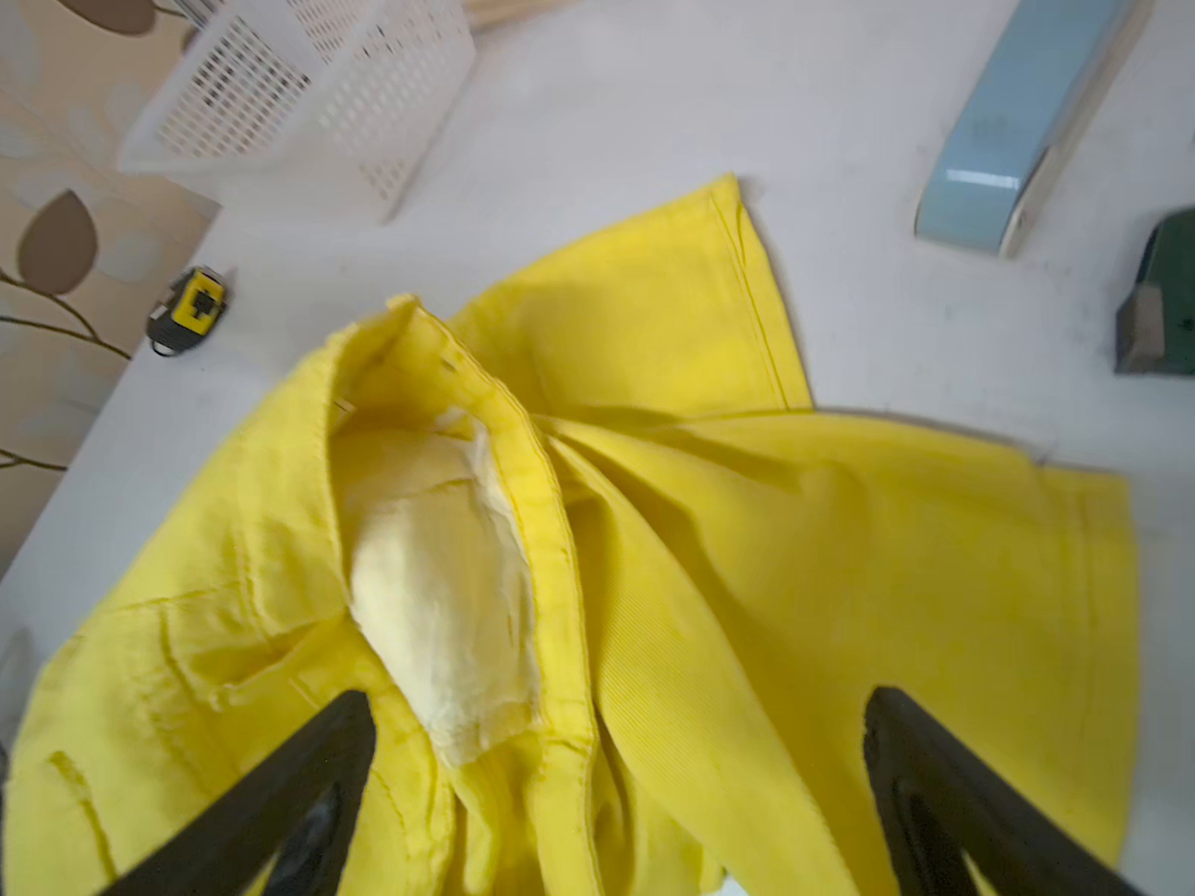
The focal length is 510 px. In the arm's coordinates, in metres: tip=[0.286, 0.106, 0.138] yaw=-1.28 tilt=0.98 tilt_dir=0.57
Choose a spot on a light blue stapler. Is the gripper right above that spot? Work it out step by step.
Light blue stapler: at (1072, 30)
Going straight down, the gripper lands at: (726, 707)
Error right in the picture ≈ 0.159 m
Error up in the picture ≈ 0.211 m
Picture right, in the arm's axes = (cos(yaw), sin(yaw)) = (cos(-1.28), sin(-1.28)) = (0.287, -0.958)
Picture up, in the arm's axes = (-sin(yaw), cos(yaw)) = (0.958, 0.287)
Move = error right · picture right + error up · picture up = 0.159 · (0.287, -0.958) + 0.211 · (0.958, 0.287) = (0.248, -0.092) m
Target = tip + move = (0.286, 0.106) + (0.248, -0.092) = (0.534, 0.014) m
Distance to move = √(0.248² + (-0.092)²) = 0.265 m
Lined up (within 0.02 m)? 0.265 ≥ 0.02, so no
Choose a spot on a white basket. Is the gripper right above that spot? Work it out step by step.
White basket: at (335, 122)
Going straight down, the gripper lands at: (726, 707)
Error right in the picture ≈ -0.237 m
Error up in the picture ≈ 0.356 m
Picture right, in the arm's axes = (cos(yaw), sin(yaw)) = (cos(-1.28), sin(-1.28)) = (0.287, -0.958)
Picture up, in the arm's axes = (-sin(yaw), cos(yaw)) = (0.958, 0.287)
Move = error right · picture right + error up · picture up = -0.237 · (0.287, -0.958) + 0.356 · (0.958, 0.287) = (0.273, 0.329) m
Target = tip + move = (0.286, 0.106) + (0.273, 0.329) = (0.559, 0.435) m
Distance to move = √(0.273² + 0.329²) = 0.428 m
Lined up (within 0.02 m)? 0.428 ≥ 0.02, so no
